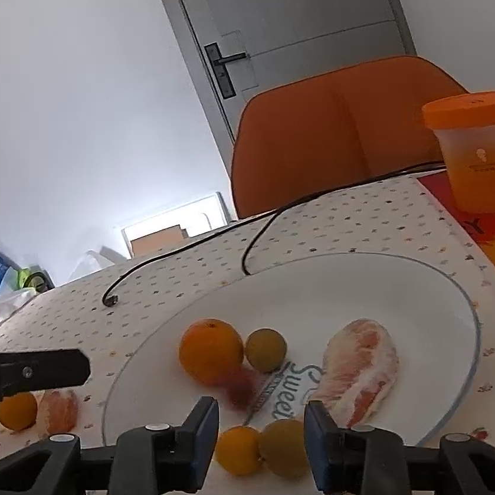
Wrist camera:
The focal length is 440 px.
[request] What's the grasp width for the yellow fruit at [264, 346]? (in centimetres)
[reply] 2.5 centimetres.
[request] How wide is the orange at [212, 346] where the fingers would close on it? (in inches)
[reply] 1.6 inches.
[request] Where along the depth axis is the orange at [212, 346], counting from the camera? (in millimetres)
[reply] 262 millimetres.
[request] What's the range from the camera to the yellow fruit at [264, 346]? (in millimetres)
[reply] 262 millimetres.
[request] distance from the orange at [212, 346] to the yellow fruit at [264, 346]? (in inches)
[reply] 1.2 inches.
